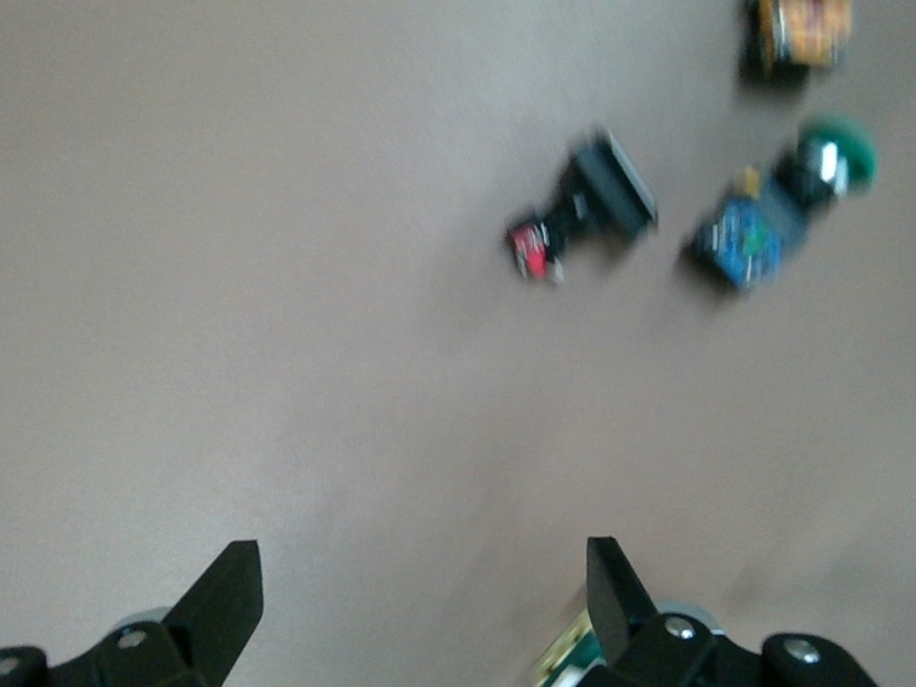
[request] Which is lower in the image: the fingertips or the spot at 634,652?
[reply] The spot at 634,652
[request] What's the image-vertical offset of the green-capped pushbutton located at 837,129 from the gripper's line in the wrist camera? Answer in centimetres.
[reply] Up: 14.4 centimetres
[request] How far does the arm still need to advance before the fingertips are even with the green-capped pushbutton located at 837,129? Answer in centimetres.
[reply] About 9.1 centimetres
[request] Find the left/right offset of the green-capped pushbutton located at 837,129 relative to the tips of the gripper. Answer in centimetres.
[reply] Right: 17.6 centimetres
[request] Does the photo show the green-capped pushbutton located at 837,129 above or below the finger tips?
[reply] Above
